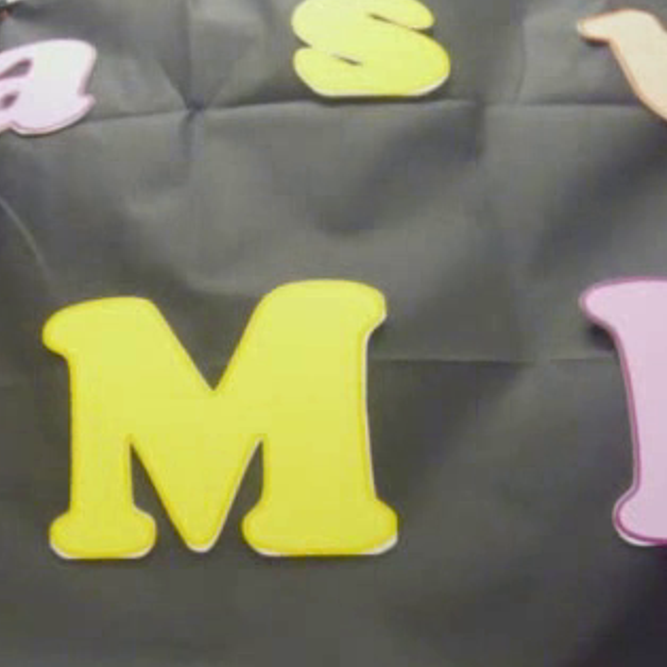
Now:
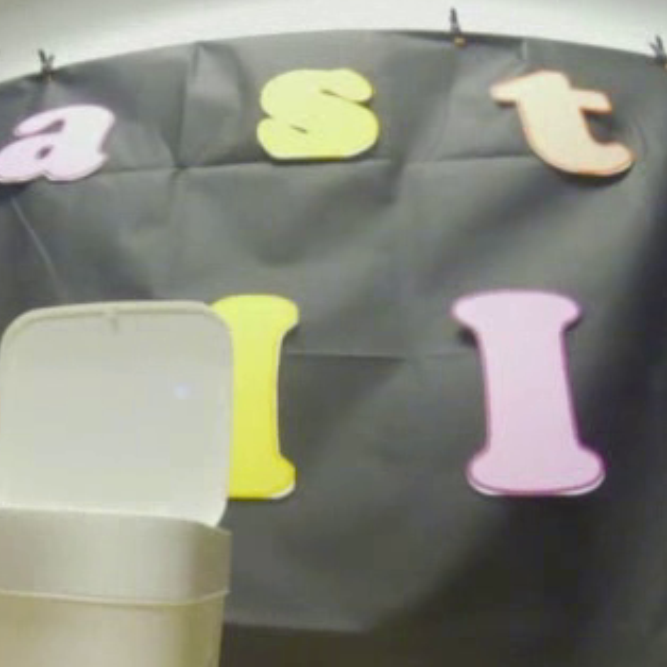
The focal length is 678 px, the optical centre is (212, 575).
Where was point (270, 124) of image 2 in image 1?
[309, 54]
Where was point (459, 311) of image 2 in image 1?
[589, 304]
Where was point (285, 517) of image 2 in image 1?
[391, 578]
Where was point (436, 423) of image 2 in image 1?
[569, 452]
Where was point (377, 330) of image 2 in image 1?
[485, 325]
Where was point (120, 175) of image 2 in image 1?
[113, 123]
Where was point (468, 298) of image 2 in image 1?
[598, 288]
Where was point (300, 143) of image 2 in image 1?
[351, 78]
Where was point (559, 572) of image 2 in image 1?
out of view
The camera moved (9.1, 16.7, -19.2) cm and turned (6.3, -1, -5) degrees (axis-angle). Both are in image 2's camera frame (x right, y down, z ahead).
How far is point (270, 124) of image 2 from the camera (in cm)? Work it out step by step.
Match in image 1: (309, 54)
Lens distortion: too large to triangulate
Depth ~ 83.9 cm
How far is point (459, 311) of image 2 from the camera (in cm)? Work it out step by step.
Match in image 1: (589, 304)
Lens distortion: too large to triangulate
Depth ~ 75.0 cm
